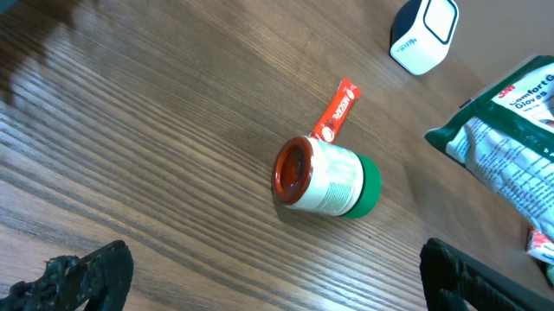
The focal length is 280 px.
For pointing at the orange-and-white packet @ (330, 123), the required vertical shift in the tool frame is down.
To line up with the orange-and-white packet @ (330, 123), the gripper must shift right.
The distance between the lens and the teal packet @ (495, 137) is 27.7 cm.
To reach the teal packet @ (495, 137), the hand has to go right.
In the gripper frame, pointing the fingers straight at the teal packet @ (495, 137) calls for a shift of 21.7 cm to the right and 3.3 cm down.
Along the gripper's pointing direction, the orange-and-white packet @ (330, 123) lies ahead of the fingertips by 24.6 cm.
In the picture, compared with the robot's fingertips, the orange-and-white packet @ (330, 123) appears higher.
